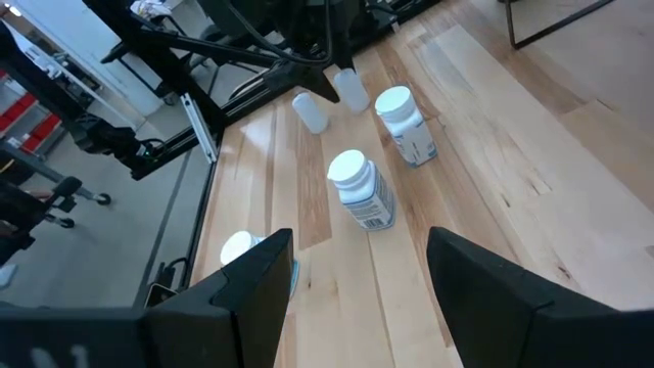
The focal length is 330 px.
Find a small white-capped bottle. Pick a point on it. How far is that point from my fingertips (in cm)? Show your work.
Where the fingertips would meet: at (361, 243), depth ~ 10.9 cm
Small white-capped bottle: at (366, 195), depth ~ 32.3 cm
Ahead = object depth - fingertip depth = 32.3 - 10.9 = 21.4 cm
Right of the fingertips ~ 2.5 cm
Down from the fingertips ~ -1.0 cm
Distance = sqrt(ahead**2 + right**2 + down**2) = sqrt(21.4**2 + 2.5**2 + (-1.0)**2) = 21.6 cm
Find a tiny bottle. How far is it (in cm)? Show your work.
Position in the image: (353, 93)
Edges: (341, 70), (361, 110)
Apparent size = sqrt((361 - 341)**2 + (110 - 70)**2) = 45 px
Real size ~ 6.9 cm
Depth = focal length * real size / apparent size = 330 * 6.9 / 45 = 50.6 cm
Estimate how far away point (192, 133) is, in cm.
79.5
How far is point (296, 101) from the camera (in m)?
0.51
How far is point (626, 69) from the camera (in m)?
0.33
